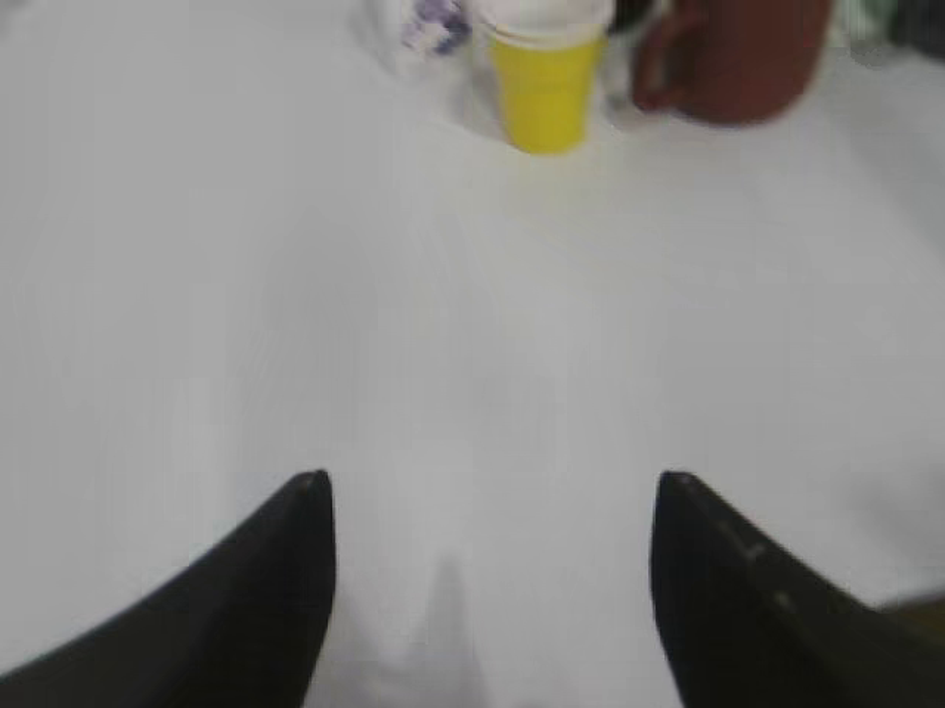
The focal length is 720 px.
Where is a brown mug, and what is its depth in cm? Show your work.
Location: (734, 61)
Edge pixels: (634, 62), (817, 62)
Apparent span = 817 - 634 = 183 px
Physical span ≈ 10.2 cm
Distance from the camera = focal length * physical span / apparent span = 720 * 10.2 / 183 = 40.1 cm
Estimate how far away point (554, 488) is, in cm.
30.0
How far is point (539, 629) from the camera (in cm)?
26.7
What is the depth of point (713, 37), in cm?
39.6
